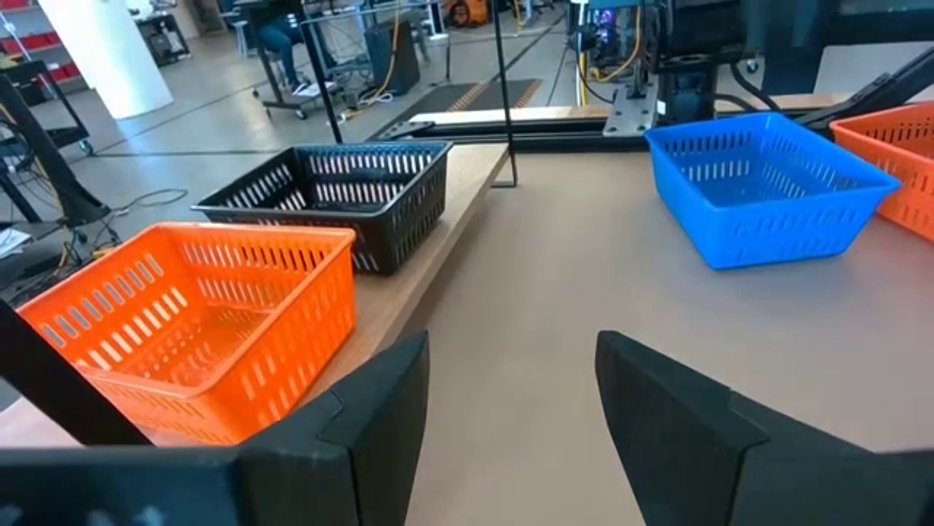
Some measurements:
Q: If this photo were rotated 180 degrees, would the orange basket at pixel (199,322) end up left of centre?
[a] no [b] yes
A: [a]
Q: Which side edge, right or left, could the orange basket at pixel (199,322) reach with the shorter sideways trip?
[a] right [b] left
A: [b]
